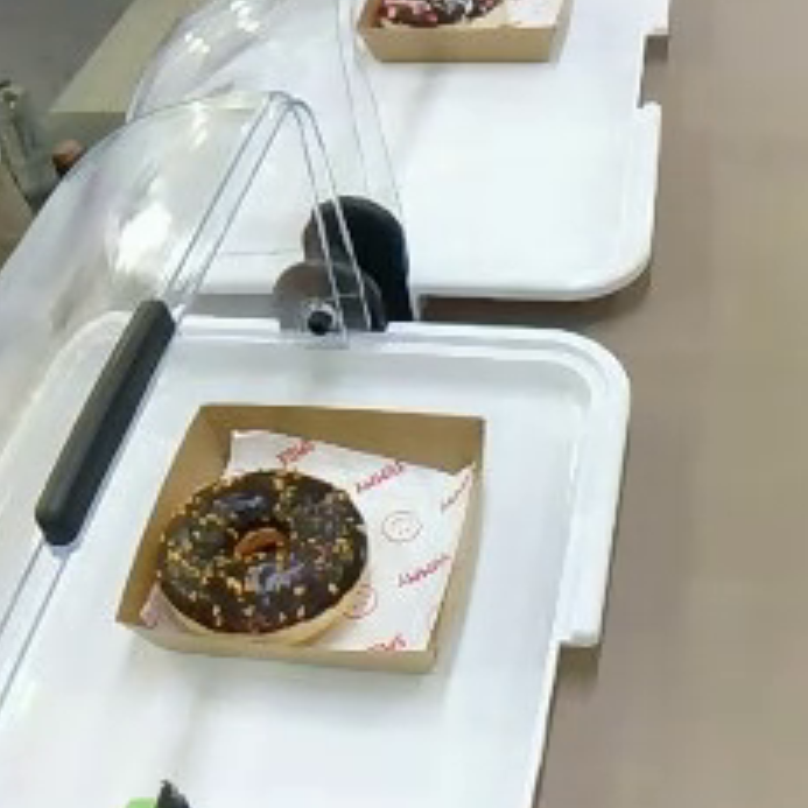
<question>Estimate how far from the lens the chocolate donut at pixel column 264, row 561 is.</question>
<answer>545 mm</answer>
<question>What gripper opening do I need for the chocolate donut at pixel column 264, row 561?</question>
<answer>89 mm</answer>
